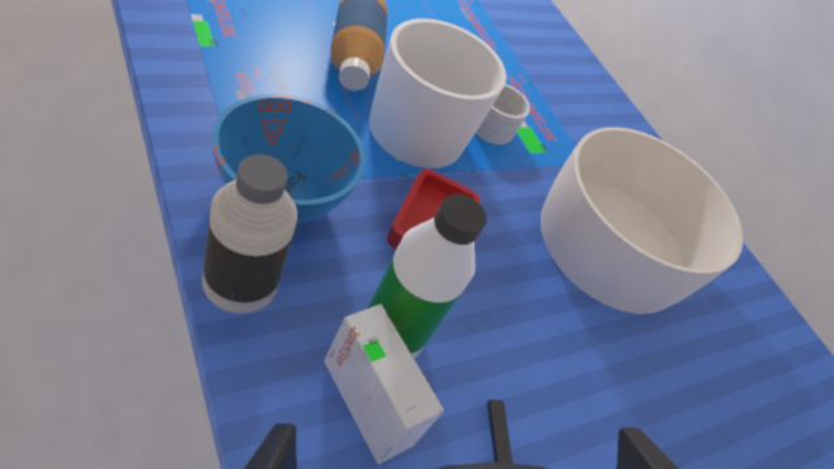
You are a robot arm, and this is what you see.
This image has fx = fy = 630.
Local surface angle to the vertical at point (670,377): 90 degrees
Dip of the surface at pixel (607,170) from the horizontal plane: 83 degrees
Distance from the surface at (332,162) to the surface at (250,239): 17 cm
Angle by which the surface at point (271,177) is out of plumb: 90 degrees
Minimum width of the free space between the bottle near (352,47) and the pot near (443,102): 1 cm
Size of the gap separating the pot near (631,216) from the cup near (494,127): 7 cm
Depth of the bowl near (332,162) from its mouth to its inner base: 6 cm
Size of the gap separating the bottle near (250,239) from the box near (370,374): 6 cm
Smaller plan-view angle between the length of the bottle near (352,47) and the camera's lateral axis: 89 degrees
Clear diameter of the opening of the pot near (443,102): 10 cm
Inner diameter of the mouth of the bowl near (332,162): 11 cm
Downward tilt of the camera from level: 47 degrees
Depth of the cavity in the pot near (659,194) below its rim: 7 cm
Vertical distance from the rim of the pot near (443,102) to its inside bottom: 9 cm
